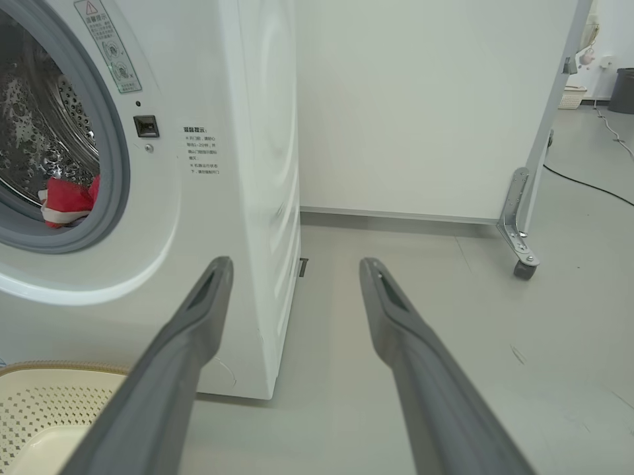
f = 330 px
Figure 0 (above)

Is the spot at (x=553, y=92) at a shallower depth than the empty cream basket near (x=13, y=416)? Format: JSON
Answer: {"result": false}
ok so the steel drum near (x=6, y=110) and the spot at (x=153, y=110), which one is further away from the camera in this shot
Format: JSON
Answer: {"result": "steel drum near (x=6, y=110)"}
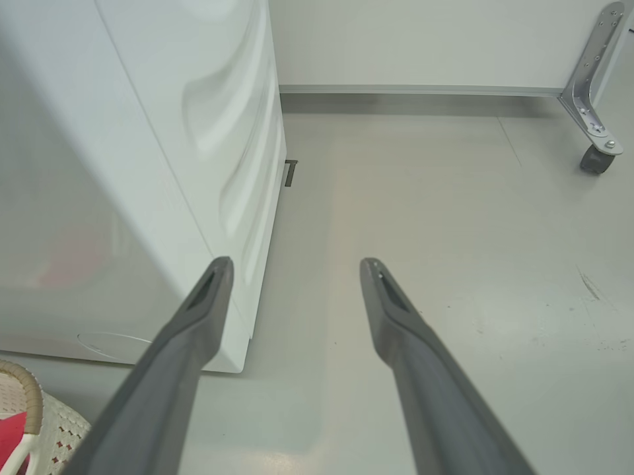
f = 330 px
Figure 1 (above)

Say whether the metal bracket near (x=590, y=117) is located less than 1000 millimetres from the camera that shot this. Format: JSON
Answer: {"result": true}
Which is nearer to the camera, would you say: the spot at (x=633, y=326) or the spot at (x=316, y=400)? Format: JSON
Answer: {"result": "spot at (x=316, y=400)"}
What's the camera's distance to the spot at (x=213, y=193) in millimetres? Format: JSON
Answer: {"result_mm": 254}
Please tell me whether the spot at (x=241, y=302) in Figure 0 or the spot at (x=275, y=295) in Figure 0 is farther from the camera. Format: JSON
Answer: {"result": "spot at (x=275, y=295) in Figure 0"}
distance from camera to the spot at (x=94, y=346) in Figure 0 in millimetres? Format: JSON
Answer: {"result_mm": 456}
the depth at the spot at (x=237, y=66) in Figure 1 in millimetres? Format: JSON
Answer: {"result_mm": 299}
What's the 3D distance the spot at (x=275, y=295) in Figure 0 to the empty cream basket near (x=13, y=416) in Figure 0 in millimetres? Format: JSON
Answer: {"result_mm": 431}
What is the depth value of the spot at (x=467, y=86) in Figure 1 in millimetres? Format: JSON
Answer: {"result_mm": 659}
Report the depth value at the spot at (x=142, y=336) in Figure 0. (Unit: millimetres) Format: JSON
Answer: {"result_mm": 433}
